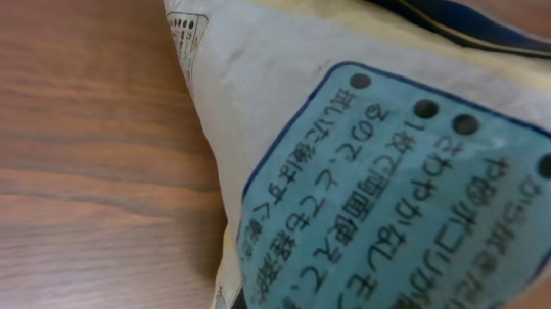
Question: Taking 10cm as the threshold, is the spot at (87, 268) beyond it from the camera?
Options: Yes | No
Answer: Yes

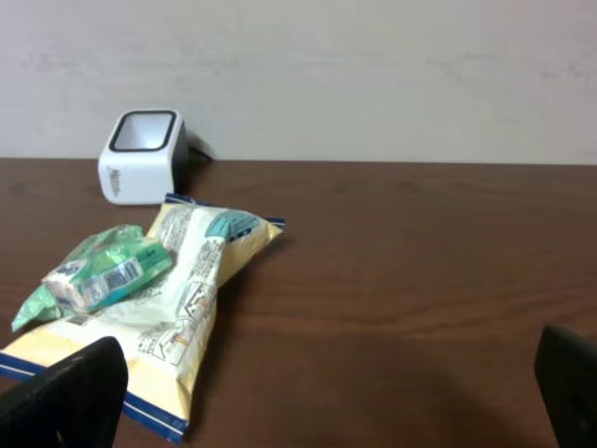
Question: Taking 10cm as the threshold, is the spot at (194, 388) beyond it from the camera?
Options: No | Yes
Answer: Yes

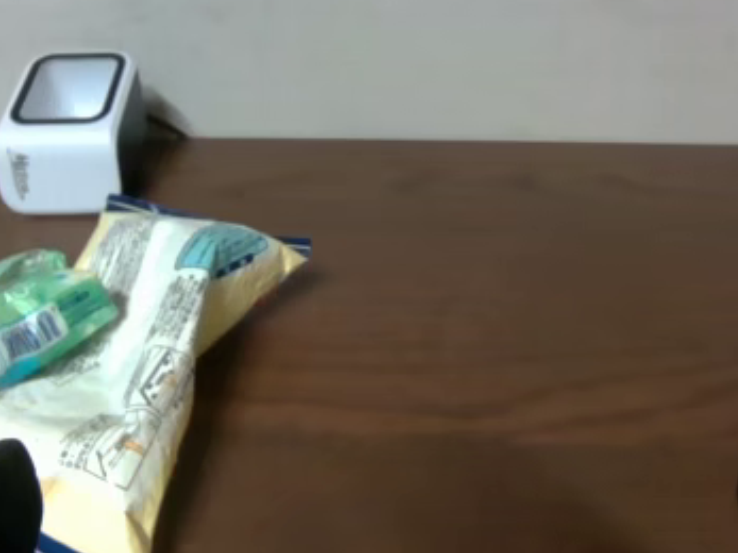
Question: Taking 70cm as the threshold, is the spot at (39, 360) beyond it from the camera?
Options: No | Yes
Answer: No

